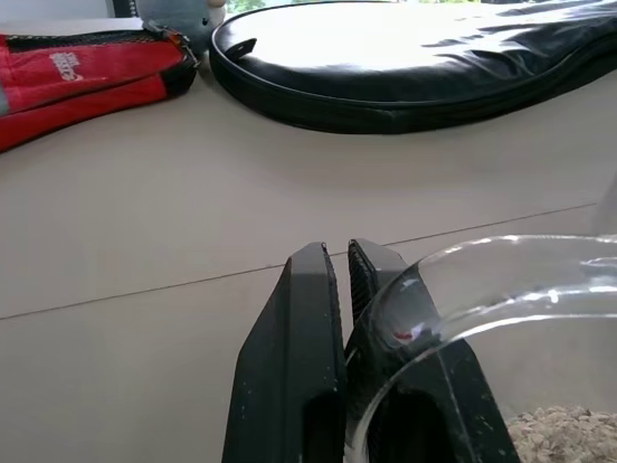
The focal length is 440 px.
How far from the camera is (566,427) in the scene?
0.12 meters

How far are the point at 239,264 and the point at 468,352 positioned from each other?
0.12 m

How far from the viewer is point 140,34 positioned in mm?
323

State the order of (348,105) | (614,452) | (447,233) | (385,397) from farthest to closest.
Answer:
1. (348,105)
2. (447,233)
3. (614,452)
4. (385,397)

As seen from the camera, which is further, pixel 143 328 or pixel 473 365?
pixel 143 328

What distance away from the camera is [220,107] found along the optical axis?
0.29m

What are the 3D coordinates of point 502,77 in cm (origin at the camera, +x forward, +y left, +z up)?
(29.6, -12.9, 10.2)

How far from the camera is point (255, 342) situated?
0.225ft

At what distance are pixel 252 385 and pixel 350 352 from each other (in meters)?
0.02

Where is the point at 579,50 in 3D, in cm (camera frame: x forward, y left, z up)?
(31.8, -19.4, 12.9)

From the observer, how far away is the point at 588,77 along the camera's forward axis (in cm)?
34.9

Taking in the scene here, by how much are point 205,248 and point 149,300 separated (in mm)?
33

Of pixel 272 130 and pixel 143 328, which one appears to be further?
pixel 272 130

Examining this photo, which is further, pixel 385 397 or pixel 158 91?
pixel 158 91

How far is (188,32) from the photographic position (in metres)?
0.33

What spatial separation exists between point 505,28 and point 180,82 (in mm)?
243

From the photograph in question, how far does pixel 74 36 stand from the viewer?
12.45 inches

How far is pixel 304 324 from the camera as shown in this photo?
67 millimetres

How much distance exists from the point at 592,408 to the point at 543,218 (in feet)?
0.35

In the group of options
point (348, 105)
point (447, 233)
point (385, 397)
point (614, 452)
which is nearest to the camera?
point (385, 397)

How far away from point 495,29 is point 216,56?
0.21m

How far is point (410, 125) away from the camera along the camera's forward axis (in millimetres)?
274

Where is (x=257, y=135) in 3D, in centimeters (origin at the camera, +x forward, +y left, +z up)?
(26.2, 3.0, 5.7)
